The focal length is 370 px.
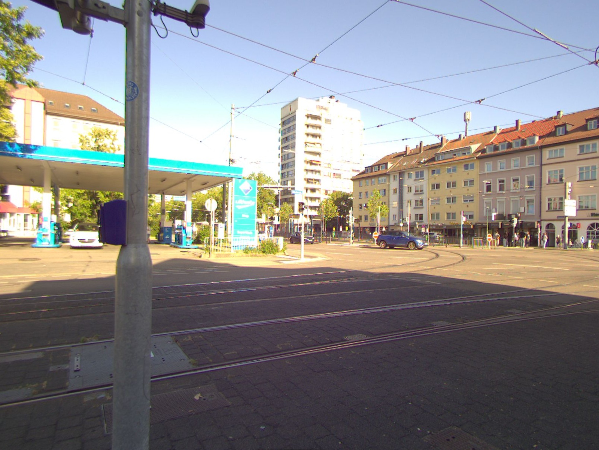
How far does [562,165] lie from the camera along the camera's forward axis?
52737mm

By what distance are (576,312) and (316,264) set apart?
30.2 feet

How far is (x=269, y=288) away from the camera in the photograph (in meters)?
8.14

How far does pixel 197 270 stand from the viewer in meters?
12.3

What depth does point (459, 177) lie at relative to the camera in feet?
219

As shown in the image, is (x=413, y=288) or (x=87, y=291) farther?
(x=413, y=288)

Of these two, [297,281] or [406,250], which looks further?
[406,250]

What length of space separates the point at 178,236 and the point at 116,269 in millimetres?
13644

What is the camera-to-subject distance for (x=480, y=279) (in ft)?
34.4

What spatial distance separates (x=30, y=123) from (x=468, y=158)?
221 ft

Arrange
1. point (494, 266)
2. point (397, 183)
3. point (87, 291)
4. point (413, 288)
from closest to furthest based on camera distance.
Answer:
point (87, 291) < point (413, 288) < point (494, 266) < point (397, 183)

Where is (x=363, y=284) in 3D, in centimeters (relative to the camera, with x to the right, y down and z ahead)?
(157, 141, 910)

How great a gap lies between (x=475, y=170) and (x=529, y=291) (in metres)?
61.9

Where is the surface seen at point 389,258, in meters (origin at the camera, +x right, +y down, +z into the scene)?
(4.37, 1.56, 17.99)

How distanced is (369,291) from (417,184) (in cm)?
7121

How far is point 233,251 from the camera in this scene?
60.5 ft

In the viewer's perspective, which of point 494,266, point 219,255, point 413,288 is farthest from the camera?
point 219,255

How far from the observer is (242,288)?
8016mm

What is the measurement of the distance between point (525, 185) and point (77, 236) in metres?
60.4

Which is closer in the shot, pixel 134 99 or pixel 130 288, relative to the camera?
pixel 134 99

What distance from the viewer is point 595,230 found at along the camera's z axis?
162ft

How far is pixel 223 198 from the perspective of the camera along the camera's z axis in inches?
1338

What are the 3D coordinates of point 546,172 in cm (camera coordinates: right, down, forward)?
(3627, -743, 5464)
